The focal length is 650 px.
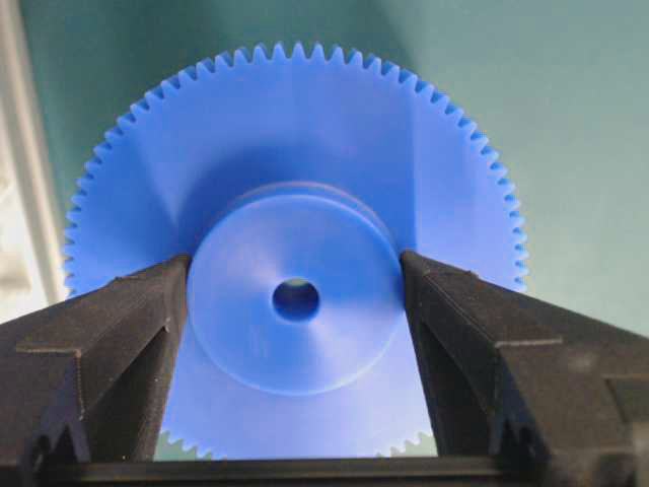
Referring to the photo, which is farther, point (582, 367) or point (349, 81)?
point (349, 81)

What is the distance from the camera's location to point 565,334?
9.9 cm

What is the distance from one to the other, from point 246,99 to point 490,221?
0.07m

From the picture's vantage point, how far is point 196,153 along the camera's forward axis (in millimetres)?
164

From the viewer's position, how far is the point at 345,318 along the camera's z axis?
0.529ft

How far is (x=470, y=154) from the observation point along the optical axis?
16.6cm

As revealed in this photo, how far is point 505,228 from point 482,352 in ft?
0.25

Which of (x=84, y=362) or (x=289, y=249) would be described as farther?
(x=289, y=249)

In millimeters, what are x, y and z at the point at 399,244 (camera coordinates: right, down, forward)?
(23, 1, 172)

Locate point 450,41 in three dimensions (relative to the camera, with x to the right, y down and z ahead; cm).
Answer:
(4.7, -6.7, 21.8)

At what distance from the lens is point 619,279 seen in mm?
251

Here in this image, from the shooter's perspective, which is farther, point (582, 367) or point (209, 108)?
point (209, 108)

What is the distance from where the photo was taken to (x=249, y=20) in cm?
21.4

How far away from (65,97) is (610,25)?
0.19m

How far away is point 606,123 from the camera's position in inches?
9.02

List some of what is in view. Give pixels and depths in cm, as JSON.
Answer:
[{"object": "small gear", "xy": [295, 202], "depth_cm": 15.1}]

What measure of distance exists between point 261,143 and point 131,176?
0.03 m

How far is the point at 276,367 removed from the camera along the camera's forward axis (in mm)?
166
